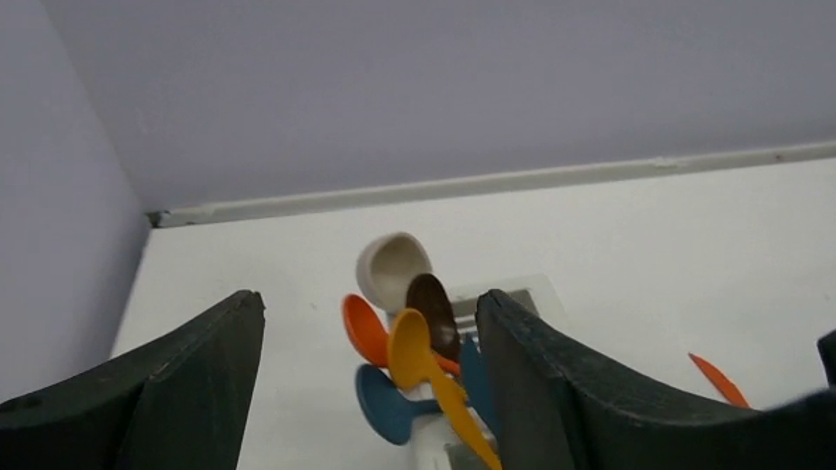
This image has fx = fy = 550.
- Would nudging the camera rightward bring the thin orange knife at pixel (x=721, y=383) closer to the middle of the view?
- yes
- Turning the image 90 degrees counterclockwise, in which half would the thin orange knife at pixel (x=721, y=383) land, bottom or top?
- top
